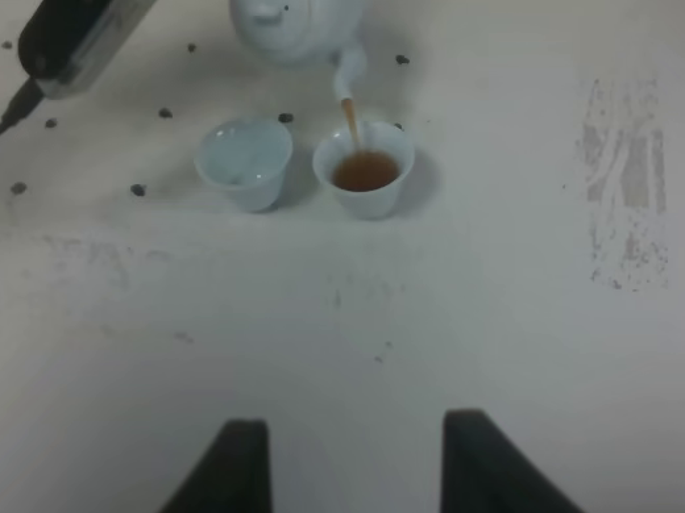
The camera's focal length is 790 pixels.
distance camera to pixel [575, 384] (mm): 393
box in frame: No
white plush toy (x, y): Not in this picture
true distance pixel [669, 5] to the spout near [352, 69] (mm): 242
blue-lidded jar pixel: Not in frame
